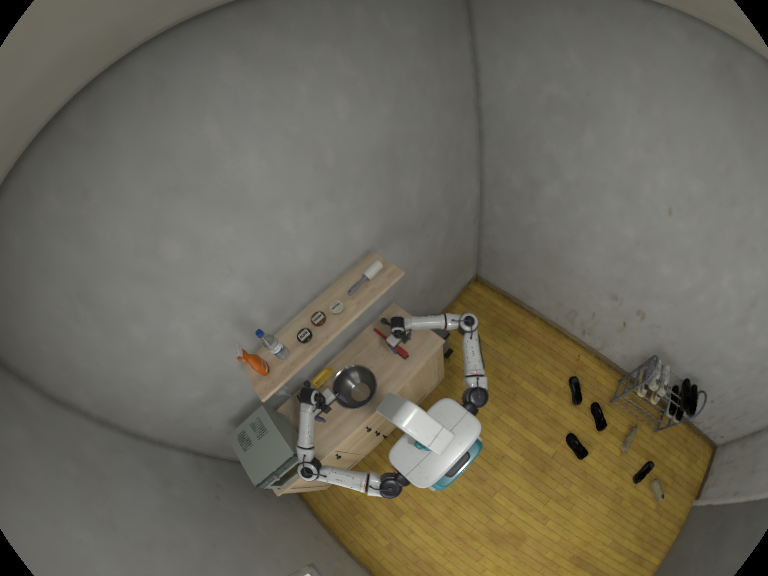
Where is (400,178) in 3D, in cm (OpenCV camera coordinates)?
(8.4, -55.5, 130.8)

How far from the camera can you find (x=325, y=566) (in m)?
1.092

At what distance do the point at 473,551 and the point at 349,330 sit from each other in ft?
6.444

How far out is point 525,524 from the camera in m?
1.315

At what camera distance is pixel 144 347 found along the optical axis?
761 mm

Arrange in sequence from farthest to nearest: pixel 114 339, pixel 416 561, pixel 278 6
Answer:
pixel 416 561 → pixel 114 339 → pixel 278 6

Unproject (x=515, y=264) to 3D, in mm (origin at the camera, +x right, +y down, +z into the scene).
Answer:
(1139, -204, 2175)

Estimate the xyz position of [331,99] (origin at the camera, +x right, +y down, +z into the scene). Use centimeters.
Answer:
(-19.5, -70.1, 83.7)

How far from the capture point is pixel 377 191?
1.251 meters

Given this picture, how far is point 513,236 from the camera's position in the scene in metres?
1.984

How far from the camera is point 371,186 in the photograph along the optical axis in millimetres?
1209

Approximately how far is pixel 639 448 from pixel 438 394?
2002mm

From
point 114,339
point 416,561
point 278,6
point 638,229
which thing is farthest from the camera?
point 416,561

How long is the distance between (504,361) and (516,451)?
0.798m

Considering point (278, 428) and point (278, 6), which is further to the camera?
point (278, 428)

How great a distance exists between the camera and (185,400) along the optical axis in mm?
1005

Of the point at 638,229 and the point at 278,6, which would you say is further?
the point at 638,229

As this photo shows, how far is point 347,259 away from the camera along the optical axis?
4.428ft

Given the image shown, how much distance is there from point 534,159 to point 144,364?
228.7 centimetres

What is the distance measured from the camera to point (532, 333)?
7.427 ft

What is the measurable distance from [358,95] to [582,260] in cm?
174.1

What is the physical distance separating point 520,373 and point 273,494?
87.71 inches

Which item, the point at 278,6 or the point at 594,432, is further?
the point at 594,432
